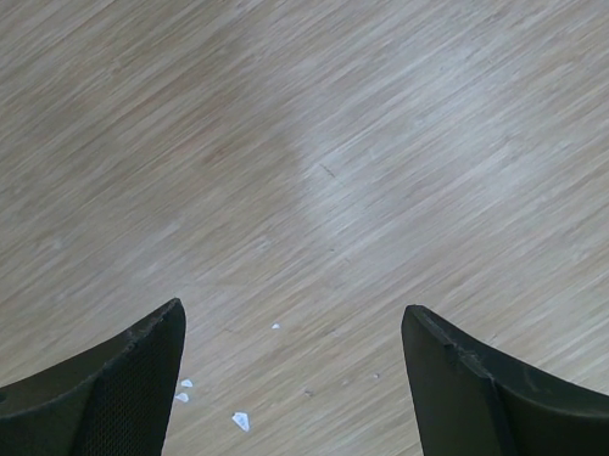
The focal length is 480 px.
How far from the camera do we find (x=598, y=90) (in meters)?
0.272

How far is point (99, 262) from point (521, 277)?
25.5 cm

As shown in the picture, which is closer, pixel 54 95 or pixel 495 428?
pixel 495 428

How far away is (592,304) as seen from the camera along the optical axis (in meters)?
0.315

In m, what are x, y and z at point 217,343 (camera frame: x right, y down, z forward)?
(-0.052, 0.070, 0.285)

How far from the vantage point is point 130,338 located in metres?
0.110

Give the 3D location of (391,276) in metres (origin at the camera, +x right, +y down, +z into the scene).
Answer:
(0.053, 0.030, 0.288)

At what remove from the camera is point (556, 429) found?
60 mm

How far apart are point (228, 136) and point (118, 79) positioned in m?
0.059

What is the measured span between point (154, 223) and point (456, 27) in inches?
7.46

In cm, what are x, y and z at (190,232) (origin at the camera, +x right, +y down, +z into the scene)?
(-6.2, 0.3, 26.3)

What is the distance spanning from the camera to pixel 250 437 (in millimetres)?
308

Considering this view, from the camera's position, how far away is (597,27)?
0.262 m

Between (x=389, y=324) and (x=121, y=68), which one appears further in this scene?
(x=389, y=324)

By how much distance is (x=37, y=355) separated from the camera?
0.271 meters

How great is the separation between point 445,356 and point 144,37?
8.11 inches

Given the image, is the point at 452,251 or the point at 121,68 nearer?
the point at 121,68

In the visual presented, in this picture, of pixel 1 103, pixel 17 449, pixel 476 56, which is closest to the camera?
pixel 17 449

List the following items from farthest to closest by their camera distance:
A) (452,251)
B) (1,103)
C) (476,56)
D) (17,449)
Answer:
(452,251) > (476,56) > (1,103) > (17,449)

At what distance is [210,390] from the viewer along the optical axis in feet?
0.963

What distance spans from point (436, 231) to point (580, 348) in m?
0.146

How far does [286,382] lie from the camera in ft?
0.982

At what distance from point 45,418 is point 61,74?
0.210 metres
